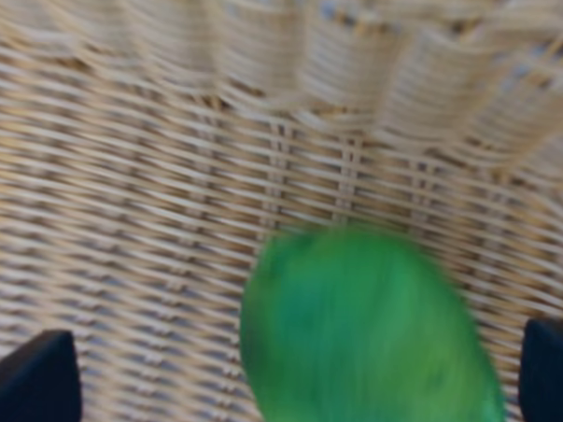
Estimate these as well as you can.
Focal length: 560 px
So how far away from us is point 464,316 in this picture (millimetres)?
161 mm

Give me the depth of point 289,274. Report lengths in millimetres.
157 mm

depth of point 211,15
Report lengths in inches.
6 in

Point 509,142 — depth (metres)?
0.17 m

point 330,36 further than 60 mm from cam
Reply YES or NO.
YES

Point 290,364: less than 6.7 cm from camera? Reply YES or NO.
NO

